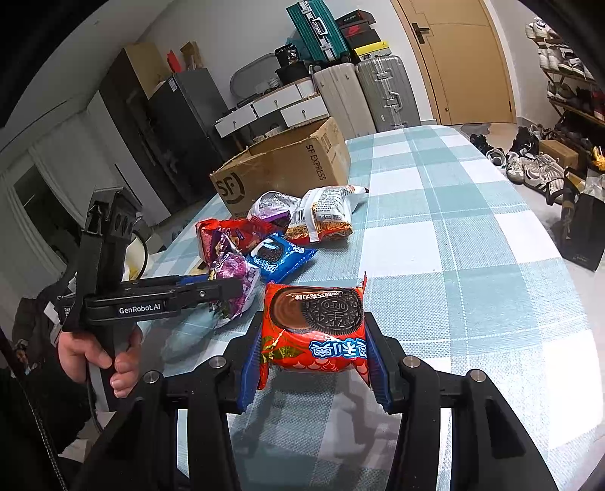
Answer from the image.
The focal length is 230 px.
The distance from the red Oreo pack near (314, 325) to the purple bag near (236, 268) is 134 millimeters.
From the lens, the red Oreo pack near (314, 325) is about 100 millimeters away.
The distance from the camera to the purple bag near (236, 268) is 210 millimeters.
